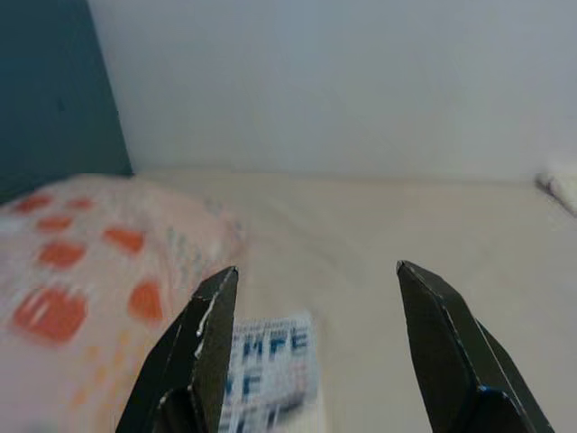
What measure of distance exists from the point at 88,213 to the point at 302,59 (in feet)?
2.020

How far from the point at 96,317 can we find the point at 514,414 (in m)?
0.424

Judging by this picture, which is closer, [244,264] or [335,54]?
[244,264]

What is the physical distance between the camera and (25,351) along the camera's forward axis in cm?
34.2

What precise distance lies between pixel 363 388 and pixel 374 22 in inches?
31.06

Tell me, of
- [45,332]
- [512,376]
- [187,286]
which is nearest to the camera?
[512,376]

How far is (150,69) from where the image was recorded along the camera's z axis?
0.900 m

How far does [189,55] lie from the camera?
892 mm

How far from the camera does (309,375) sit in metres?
0.475

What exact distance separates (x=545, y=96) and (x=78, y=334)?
1.109 m

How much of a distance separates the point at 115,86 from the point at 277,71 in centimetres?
40.2

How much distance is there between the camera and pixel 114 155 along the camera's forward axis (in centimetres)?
91.8

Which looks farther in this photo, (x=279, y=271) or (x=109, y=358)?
(x=279, y=271)

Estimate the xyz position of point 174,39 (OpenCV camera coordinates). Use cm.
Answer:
(-27.7, -42.1, 87.3)

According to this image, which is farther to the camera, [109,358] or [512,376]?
[109,358]

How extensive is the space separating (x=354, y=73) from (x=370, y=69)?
0.133 ft

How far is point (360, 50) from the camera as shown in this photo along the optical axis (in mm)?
894

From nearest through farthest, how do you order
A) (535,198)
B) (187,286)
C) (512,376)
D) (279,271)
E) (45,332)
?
(512,376), (45,332), (187,286), (279,271), (535,198)

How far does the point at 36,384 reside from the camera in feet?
1.072

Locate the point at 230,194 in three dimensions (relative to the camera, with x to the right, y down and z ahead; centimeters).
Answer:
(-15.1, -5.5, 91.6)

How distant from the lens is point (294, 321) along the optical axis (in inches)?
21.96

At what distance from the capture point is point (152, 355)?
75 mm

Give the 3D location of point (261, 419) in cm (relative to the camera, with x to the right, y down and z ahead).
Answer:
(-3.5, 23.9, 43.6)
